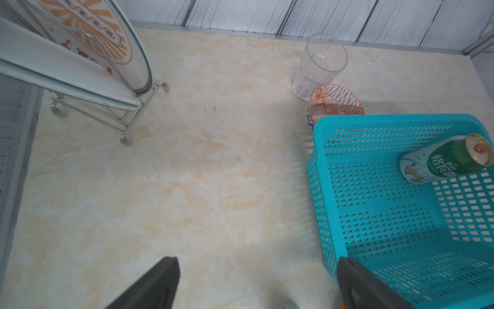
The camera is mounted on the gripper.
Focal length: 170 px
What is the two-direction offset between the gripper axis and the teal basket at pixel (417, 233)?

Right 33.0 cm, down 18.6 cm

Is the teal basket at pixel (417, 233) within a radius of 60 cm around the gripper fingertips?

Yes

